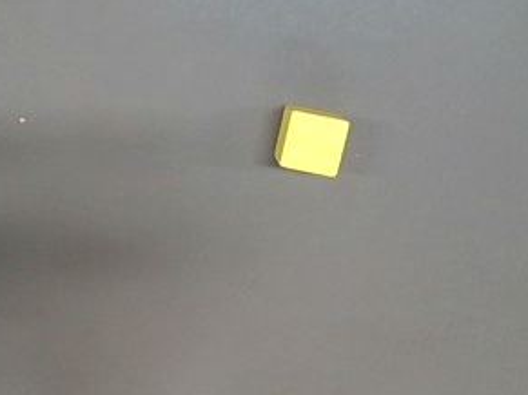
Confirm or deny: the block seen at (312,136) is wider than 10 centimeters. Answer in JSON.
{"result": false}

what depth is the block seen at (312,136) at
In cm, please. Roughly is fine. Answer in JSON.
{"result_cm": 59}

